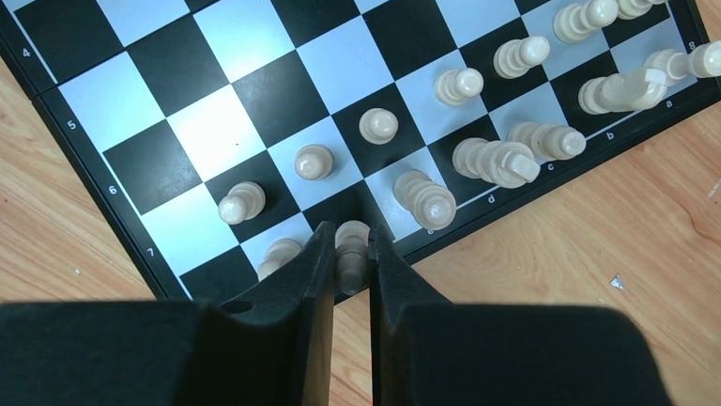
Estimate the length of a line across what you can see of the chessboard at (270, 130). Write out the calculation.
True size ≈ 27.5 cm
Opposite edges: (50, 130), (663, 130)
Size in pixels = 663 − 50 = 613 px
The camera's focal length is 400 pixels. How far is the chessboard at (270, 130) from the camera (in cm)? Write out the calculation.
Distance = focal length × true size ÷ size in pixels = 400 × 27.5 ÷ 613 = 17.9 cm
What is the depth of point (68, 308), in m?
0.033
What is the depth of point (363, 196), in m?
0.182
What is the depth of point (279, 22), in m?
0.170
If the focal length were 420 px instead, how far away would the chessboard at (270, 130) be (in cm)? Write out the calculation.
Distance = focal length × true size ÷ size in pixels = 420 × 27.5 ÷ 613 = 18.8 cm
